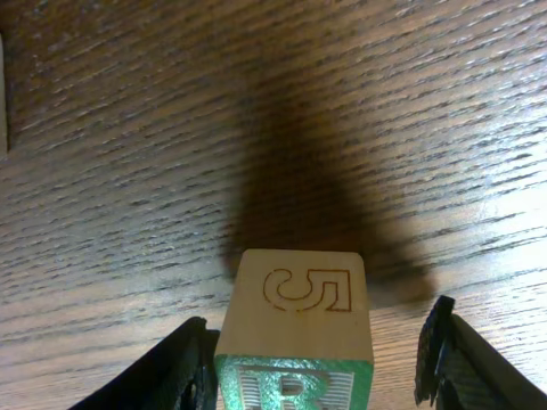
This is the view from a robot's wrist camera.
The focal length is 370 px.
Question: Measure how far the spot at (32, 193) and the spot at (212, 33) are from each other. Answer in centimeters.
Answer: Roughly 6.3 centimeters

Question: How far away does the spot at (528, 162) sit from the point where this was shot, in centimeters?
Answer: Roughly 7.5 centimeters

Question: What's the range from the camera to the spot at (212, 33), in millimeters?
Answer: Roughly 69 millimeters

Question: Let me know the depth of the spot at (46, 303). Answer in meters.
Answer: Roughly 0.119 meters

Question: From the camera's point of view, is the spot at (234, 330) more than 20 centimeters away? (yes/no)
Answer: No

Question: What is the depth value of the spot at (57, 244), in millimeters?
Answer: Roughly 104 millimeters

